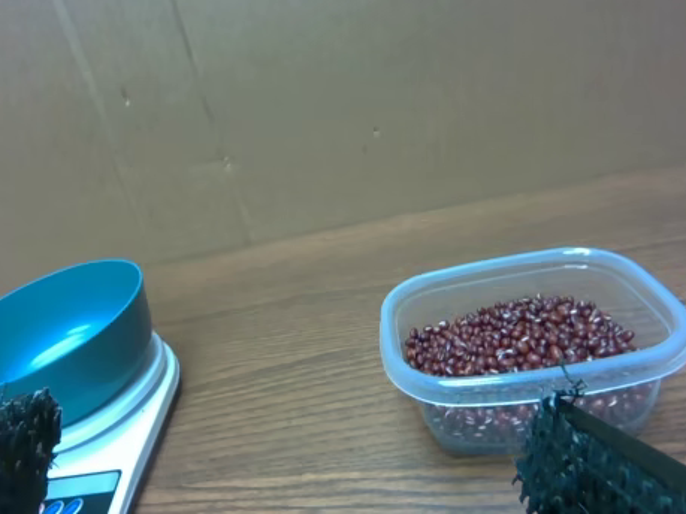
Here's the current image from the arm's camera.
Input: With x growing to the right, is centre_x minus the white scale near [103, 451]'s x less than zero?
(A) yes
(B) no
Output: B
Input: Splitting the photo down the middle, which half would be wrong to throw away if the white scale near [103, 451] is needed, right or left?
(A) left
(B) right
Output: A
